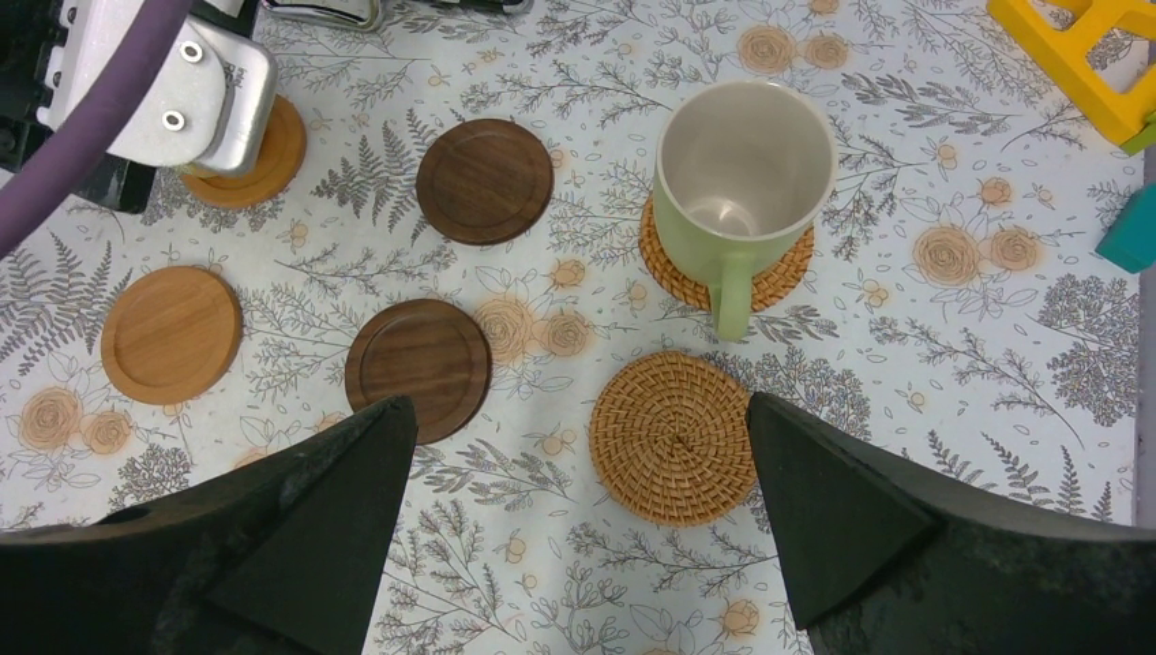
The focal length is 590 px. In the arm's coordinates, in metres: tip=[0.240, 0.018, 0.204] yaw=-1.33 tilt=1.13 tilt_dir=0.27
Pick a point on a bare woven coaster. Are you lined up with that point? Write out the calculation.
Bare woven coaster: pixel (668, 422)
Spot straight below the gripper: (607, 452)
Offset right in the picture ≈ 0.036 m
Offset up in the picture ≈ 0.017 m
Picture right, in the arm's axes = (cos(yaw), sin(yaw)) = (cos(-1.33), sin(-1.33)) = (0.238, -0.971)
Picture up, in the arm's axes = (-sin(yaw), cos(yaw)) = (0.971, 0.238)
Move = offset right × picture right + offset up × picture up = 0.036 × (0.238, -0.971) + 0.017 × (0.971, 0.238) = (0.025, -0.031) m
Target = tip + move = (0.240, 0.018) + (0.025, -0.031) = (0.265, -0.013) m
Distance to move = √(0.025² + (-0.031)²) = 0.040 m
Lined up (within 0.02 m)? 0.040 ≥ 0.02, so no
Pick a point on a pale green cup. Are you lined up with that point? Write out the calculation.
Pale green cup: pixel (749, 163)
Spot straight below the gripper: (607, 452)
Offset right in the picture ≈ 0.082 m
Offset up in the picture ≈ 0.150 m
Picture right, in the arm's axes = (cos(yaw), sin(yaw)) = (cos(-1.33), sin(-1.33)) = (0.238, -0.971)
Picture up, in the arm's axes = (-sin(yaw), cos(yaw)) = (0.971, 0.238)
Move = offset right × picture right + offset up × picture up = 0.082 × (0.238, -0.971) + 0.150 × (0.971, 0.238) = (0.165, -0.044) m
Target = tip + move = (0.240, 0.018) + (0.165, -0.044) = (0.405, -0.026) m
Distance to move = √(0.165² + (-0.044)²) = 0.171 m
Lined up (within 0.02 m)? 0.171 ≥ 0.02, so no
